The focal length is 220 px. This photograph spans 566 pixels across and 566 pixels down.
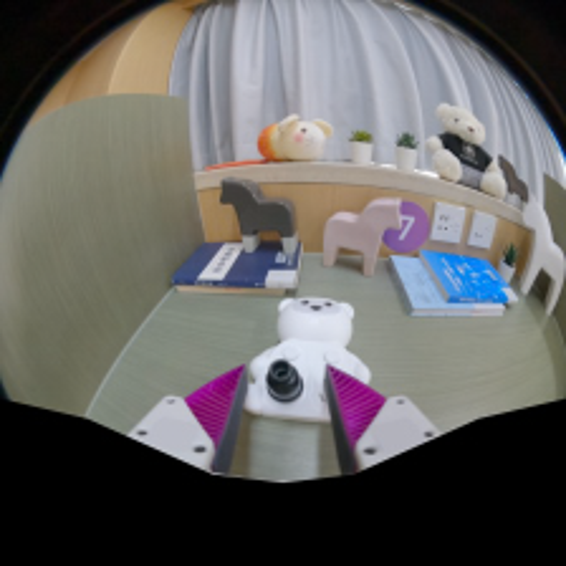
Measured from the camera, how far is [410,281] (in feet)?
1.15

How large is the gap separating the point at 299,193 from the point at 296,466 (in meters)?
0.44

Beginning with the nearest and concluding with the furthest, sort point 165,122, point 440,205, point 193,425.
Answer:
point 193,425
point 165,122
point 440,205

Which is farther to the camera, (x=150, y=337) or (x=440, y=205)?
(x=440, y=205)

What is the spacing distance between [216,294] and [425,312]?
353 mm

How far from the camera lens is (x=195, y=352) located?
0.885ft

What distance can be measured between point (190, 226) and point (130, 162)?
218 millimetres

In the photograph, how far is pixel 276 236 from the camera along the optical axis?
18.54 inches

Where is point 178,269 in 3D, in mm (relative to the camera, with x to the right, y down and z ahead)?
(-215, -27, 415)

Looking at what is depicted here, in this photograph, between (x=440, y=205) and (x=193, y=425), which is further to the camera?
(x=440, y=205)

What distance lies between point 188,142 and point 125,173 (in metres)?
0.20

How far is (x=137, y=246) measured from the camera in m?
0.30

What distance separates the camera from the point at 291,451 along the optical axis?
0.528ft

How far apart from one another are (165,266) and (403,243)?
48.4 cm

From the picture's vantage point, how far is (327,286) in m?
0.38

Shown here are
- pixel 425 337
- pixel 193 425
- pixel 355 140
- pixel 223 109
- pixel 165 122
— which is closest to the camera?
pixel 193 425

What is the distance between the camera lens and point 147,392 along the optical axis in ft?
0.69

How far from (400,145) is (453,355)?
457 mm

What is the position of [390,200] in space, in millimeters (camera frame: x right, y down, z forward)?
(180, -137, 324)

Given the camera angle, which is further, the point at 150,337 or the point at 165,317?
the point at 165,317

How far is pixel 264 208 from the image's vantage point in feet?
1.22

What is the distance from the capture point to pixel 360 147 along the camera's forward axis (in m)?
0.44

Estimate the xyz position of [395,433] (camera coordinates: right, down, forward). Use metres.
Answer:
(0.048, 0.064, 0.068)
